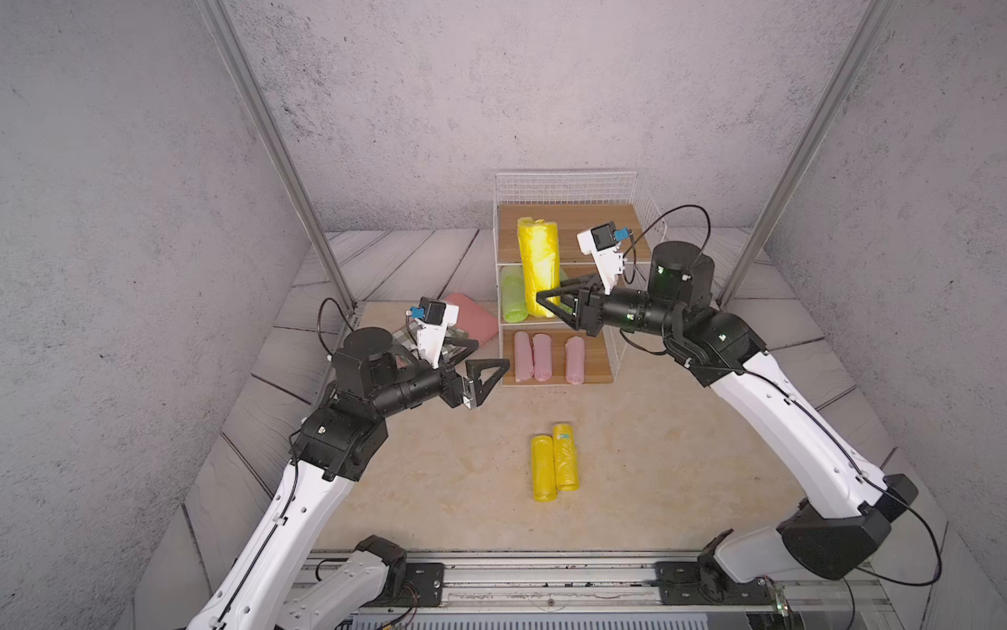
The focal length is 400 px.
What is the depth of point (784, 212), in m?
1.002
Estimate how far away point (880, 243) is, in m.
0.737
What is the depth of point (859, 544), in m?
0.386
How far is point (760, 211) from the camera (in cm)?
103.9
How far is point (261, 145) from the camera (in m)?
0.868
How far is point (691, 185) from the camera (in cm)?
99.1
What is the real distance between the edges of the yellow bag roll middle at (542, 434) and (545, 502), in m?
0.141
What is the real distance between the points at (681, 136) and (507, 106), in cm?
39.9
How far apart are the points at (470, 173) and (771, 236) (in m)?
0.810
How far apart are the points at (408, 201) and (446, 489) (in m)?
0.710
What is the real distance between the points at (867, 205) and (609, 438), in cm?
69.9
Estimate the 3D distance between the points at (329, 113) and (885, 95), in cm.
109.3
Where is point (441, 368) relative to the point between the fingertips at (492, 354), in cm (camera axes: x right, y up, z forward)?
-6.3, -1.4, -8.6
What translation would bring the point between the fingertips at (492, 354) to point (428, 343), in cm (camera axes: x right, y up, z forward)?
-8.2, 2.0, -8.0
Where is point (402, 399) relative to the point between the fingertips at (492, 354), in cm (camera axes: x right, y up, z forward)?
-11.2, -5.4, -9.9
